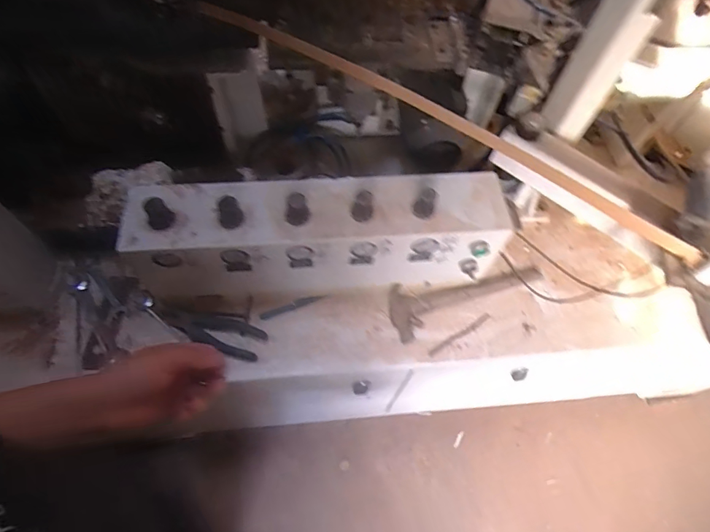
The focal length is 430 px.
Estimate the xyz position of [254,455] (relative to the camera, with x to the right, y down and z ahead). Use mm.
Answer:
(-267, 502, 1128)

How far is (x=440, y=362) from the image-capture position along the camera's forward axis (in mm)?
757

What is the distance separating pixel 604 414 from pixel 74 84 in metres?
1.550

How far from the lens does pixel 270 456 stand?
1134 mm

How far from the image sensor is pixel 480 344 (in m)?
0.766

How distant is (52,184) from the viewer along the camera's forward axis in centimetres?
76.6

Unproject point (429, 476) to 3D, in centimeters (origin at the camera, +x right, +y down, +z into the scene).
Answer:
(20.6, 57.9, 116.9)

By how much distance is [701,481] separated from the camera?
3.695ft

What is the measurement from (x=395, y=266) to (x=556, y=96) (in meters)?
0.400

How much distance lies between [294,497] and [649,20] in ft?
4.010

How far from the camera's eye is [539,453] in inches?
47.36

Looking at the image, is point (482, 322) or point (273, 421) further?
point (273, 421)

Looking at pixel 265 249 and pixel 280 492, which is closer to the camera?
pixel 265 249

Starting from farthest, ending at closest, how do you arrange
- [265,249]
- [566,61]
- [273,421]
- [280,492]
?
[280,492] > [273,421] > [566,61] > [265,249]

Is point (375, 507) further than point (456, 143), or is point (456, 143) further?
point (375, 507)

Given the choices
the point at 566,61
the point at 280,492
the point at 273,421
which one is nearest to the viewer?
the point at 566,61

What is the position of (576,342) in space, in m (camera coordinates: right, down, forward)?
(0.414, 0.143, 0.797)

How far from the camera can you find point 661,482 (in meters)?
1.156

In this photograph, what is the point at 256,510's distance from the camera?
1098 mm

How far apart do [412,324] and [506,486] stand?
71.4 centimetres

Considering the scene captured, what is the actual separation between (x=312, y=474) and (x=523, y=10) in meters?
1.128

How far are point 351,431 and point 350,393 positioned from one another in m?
0.375

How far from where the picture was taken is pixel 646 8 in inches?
21.66
